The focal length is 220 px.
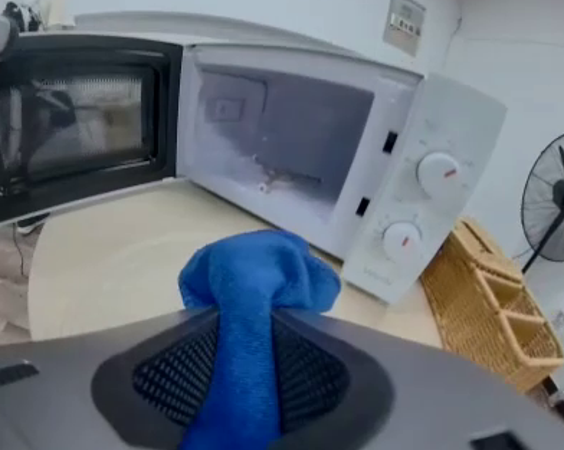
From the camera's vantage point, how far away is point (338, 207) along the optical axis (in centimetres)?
27.9

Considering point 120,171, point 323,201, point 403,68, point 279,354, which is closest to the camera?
point 279,354

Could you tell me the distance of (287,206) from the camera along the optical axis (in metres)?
0.34

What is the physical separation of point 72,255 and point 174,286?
0.464 feet

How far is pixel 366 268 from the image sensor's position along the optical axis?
0.26m

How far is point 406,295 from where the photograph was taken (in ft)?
1.01

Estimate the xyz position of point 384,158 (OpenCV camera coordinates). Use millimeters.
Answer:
(116, -71, 230)

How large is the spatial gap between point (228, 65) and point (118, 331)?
1.082 feet

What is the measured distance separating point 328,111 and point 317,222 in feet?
0.92

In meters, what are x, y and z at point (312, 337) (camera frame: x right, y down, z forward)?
(0.013, 0.043, 0.081)

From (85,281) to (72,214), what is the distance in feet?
0.47

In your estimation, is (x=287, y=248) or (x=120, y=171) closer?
(x=287, y=248)

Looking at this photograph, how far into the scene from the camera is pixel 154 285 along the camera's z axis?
0.21m

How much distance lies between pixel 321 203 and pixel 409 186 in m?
0.19

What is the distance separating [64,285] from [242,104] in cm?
48.8

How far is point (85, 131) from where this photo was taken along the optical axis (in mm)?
218

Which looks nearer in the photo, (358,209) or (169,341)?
(169,341)

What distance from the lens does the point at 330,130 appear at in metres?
0.45

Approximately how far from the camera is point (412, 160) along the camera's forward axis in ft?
0.63

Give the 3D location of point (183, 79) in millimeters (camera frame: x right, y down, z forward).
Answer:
(-156, -238, 284)

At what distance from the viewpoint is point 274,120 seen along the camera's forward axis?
51.0 centimetres

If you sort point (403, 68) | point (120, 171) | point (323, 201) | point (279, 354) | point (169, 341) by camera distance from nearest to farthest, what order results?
point (169, 341) < point (279, 354) < point (403, 68) < point (120, 171) < point (323, 201)

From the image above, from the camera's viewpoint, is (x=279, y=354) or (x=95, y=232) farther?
(x=95, y=232)
